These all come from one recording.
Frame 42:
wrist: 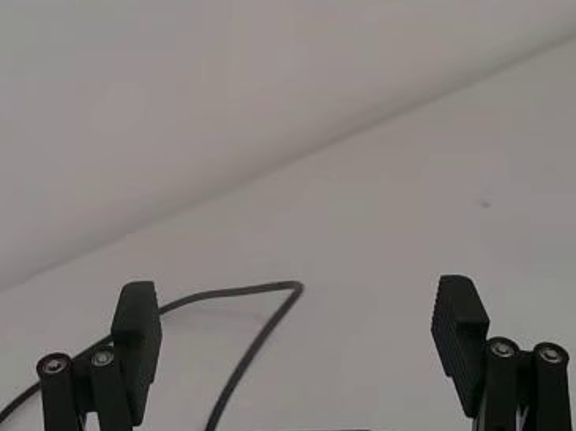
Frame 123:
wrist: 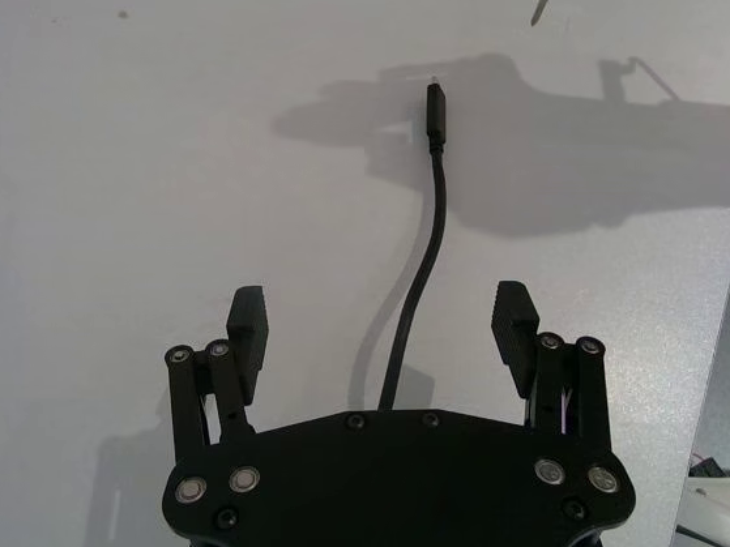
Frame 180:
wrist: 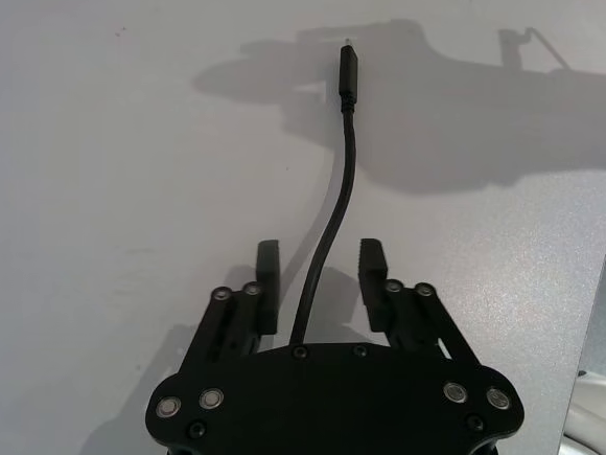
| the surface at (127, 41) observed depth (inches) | 9 |
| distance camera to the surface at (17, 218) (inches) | 8 |
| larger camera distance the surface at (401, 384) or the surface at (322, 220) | surface at (322, 220) |
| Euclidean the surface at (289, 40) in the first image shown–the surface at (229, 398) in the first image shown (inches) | 12 |
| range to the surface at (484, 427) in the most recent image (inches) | 4 |
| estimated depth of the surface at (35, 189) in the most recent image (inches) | 8 |
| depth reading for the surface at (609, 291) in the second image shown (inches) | 9 |
